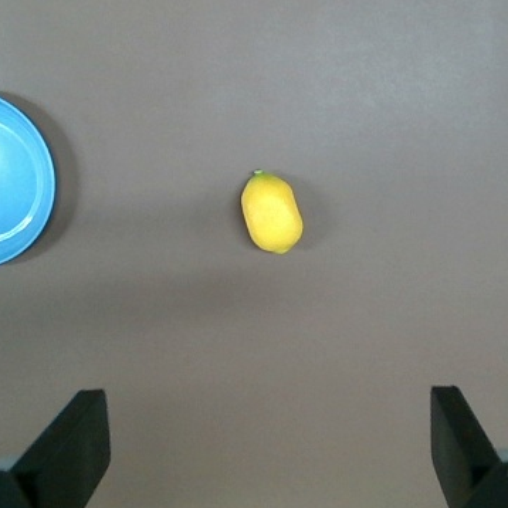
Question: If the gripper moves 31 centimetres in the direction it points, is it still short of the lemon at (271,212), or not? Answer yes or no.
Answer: Yes.

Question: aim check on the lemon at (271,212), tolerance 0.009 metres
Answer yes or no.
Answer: No.

